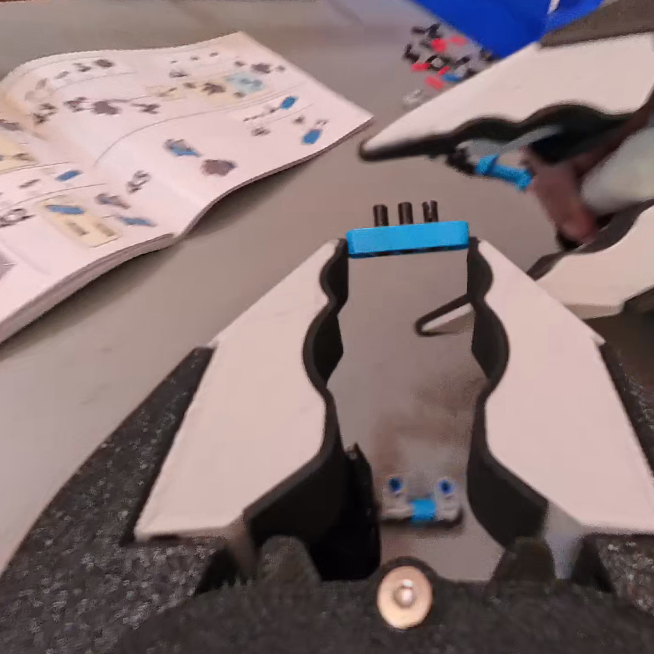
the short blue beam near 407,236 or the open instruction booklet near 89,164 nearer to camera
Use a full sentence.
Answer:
Of the short blue beam near 407,236 and the open instruction booklet near 89,164, the one in front from the camera's view is the short blue beam.
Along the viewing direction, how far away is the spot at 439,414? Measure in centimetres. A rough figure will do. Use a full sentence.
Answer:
The camera sees the spot at 439,414 at a depth of 22 cm.
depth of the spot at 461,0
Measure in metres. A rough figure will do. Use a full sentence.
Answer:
From the viewpoint of this photo, the spot at 461,0 is 0.45 m away.
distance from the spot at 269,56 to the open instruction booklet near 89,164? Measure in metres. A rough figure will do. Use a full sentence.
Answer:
A string stretched from the spot at 269,56 to the open instruction booklet near 89,164 would measure 0.18 m.
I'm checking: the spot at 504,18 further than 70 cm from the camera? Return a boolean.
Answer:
false
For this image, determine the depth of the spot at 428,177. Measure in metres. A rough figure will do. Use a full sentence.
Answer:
The camera is separated from the spot at 428,177 by 0.32 m.
